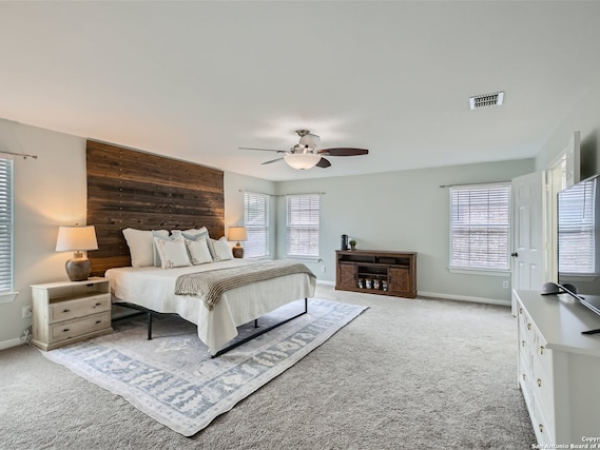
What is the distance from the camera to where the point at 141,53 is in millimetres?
2002

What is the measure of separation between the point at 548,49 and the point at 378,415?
2.60 metres

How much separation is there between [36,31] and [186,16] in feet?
2.99

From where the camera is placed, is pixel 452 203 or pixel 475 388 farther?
pixel 452 203

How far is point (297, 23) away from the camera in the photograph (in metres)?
1.74

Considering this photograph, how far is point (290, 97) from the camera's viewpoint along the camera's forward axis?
2676mm

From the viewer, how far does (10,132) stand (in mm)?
3266

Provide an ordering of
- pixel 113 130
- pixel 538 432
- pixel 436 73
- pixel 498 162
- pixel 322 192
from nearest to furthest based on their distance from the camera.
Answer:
pixel 538 432 < pixel 436 73 < pixel 113 130 < pixel 498 162 < pixel 322 192

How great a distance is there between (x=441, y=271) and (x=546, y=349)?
4508 millimetres

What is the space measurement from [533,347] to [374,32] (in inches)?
81.8

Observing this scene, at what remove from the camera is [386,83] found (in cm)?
246

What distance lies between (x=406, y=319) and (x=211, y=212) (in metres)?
3.71

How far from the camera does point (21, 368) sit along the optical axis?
278 centimetres

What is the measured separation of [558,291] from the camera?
2370 mm

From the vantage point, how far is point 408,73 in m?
2.30

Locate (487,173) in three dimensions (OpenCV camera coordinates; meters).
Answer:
(3.16, -0.87, 5.42)

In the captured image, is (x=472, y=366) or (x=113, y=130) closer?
(x=472, y=366)

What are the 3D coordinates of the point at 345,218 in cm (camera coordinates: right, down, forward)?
(97, -14, 681)

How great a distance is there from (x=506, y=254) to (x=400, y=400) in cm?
408

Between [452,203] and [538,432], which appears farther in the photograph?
[452,203]

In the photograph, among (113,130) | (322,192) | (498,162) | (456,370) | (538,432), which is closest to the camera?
(538,432)

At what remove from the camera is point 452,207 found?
5728 mm

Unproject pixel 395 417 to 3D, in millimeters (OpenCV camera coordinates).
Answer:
(648, 1306, 2160)
